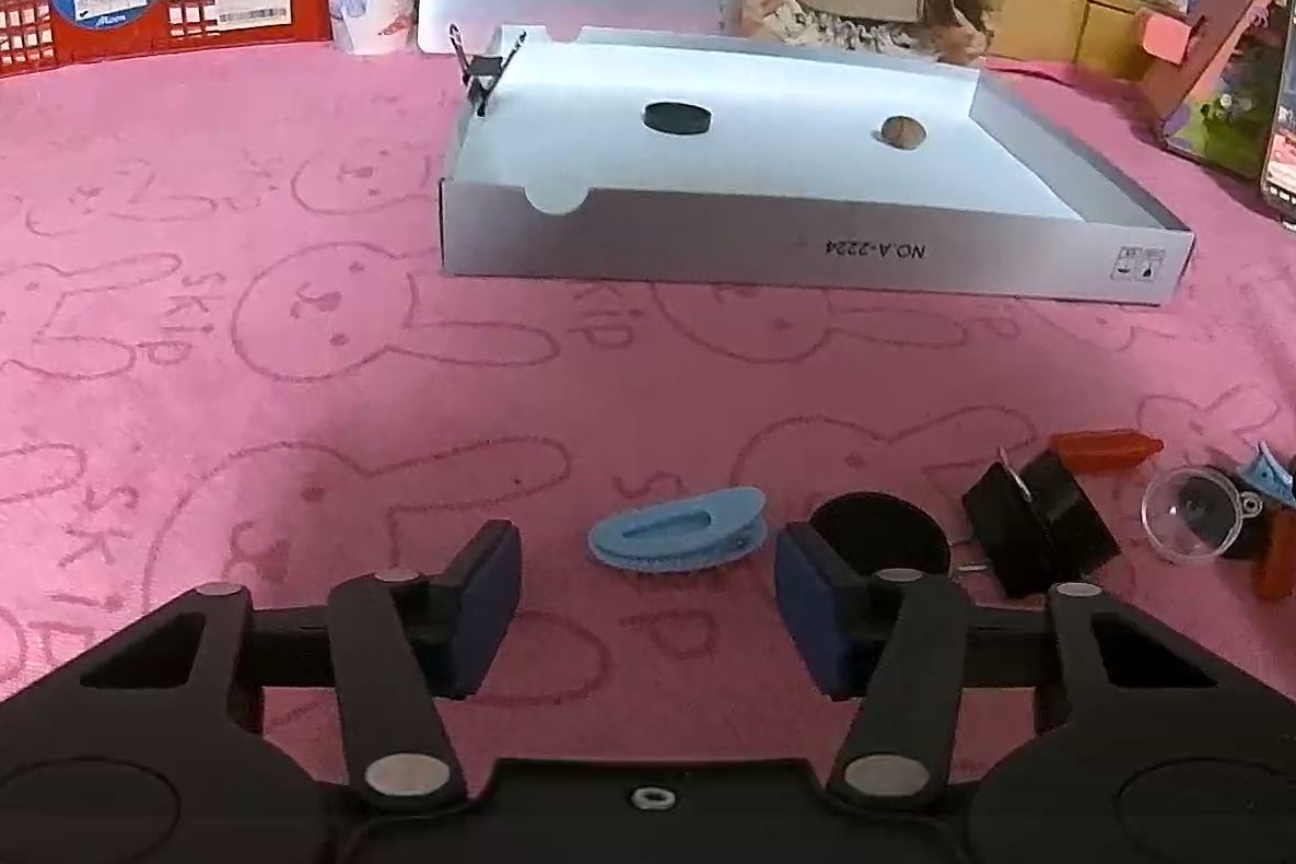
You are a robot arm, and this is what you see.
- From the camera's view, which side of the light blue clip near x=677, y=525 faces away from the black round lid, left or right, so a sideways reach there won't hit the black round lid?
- left
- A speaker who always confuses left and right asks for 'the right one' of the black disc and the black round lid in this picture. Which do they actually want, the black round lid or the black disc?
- the black disc
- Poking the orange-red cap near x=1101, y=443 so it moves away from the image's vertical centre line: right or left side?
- left
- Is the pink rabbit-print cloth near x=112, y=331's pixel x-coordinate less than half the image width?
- yes
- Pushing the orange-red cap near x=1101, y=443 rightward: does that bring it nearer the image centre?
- no
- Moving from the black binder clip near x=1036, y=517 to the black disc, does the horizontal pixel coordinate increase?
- no
